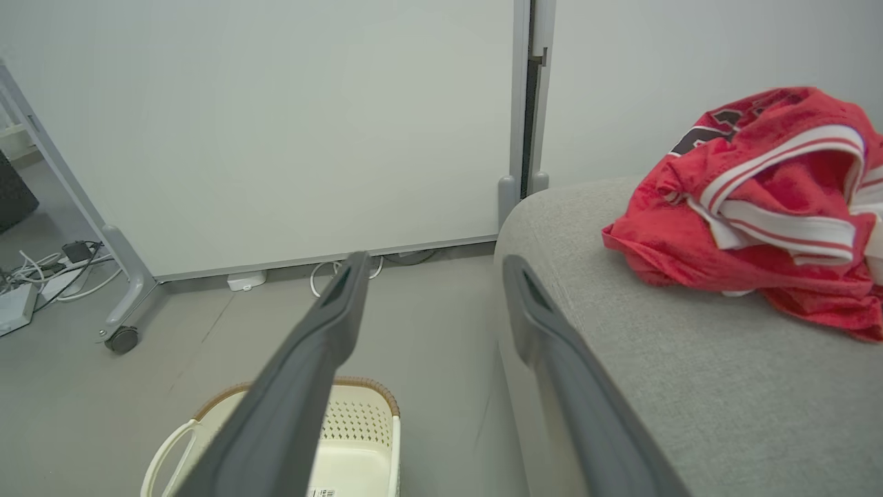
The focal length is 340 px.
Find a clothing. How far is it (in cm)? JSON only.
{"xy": [690, 235], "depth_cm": 25.8}
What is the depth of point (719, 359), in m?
0.231
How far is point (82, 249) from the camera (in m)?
1.082
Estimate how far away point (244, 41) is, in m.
0.593
